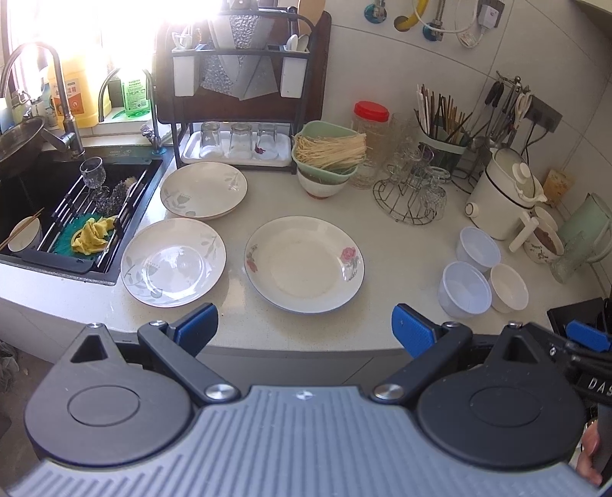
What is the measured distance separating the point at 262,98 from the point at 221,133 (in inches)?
5.64

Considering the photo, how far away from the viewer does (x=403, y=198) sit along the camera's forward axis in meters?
0.692

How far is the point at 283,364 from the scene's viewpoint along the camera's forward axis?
43.0cm

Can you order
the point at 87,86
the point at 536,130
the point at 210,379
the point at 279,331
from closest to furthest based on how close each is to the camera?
the point at 210,379 < the point at 279,331 < the point at 87,86 < the point at 536,130

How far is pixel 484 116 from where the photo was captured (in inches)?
27.29

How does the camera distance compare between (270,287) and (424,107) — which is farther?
(424,107)

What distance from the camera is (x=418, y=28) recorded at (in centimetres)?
53.8

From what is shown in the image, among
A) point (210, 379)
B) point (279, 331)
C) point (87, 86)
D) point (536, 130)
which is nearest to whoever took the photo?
point (210, 379)

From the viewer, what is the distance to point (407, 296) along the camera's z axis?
1.635ft

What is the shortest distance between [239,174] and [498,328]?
25.26 inches

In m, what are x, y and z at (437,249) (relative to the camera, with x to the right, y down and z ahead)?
(0.292, 0.022, 0.594)

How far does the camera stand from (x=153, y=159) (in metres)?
0.652

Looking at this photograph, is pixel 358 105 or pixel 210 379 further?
pixel 358 105

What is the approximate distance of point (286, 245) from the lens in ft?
1.713

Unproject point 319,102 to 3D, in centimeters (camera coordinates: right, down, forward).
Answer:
(3.1, -33.2, 64.3)

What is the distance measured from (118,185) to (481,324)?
87.9cm

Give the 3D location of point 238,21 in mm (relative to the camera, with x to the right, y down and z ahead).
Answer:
(-127, -405, 408)

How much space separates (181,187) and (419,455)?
24.87 inches

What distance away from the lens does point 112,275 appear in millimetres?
418

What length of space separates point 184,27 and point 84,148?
21.22 inches

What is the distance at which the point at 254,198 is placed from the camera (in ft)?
1.995

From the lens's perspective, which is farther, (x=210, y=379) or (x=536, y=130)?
(x=536, y=130)

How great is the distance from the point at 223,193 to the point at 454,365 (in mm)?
582
